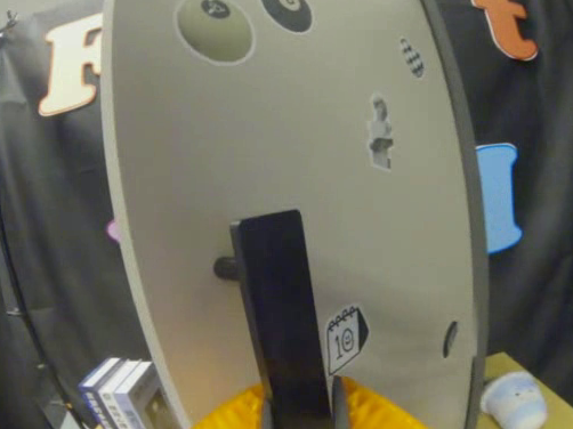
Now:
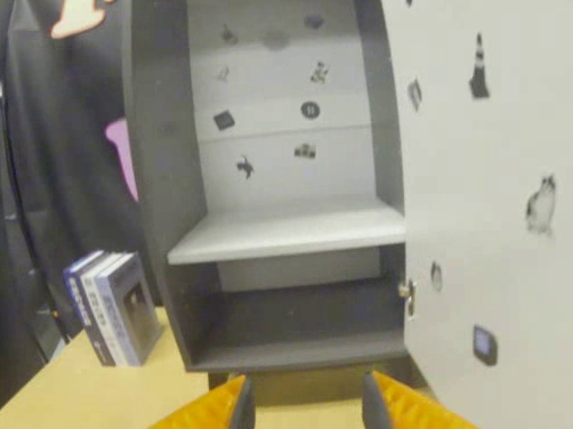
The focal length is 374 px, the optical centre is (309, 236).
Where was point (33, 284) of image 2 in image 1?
[44, 378]
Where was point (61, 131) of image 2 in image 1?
[58, 222]
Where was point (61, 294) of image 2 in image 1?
[73, 390]
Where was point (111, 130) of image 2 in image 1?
[112, 227]
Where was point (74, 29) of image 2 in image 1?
[64, 106]
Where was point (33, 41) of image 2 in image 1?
[20, 116]
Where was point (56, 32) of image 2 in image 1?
[45, 109]
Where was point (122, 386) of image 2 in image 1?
out of view
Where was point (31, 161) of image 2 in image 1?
[29, 254]
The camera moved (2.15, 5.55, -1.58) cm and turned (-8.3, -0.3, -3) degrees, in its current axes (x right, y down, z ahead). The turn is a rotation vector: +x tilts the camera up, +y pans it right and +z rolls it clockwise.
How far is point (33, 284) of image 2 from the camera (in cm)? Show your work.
Match in image 1: (44, 378)
Lens distortion: too large to triangulate
Depth by eye: about 35.6 cm
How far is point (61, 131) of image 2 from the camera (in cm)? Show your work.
Match in image 1: (58, 222)
Lens distortion: too large to triangulate
Depth by eye: about 31.8 cm
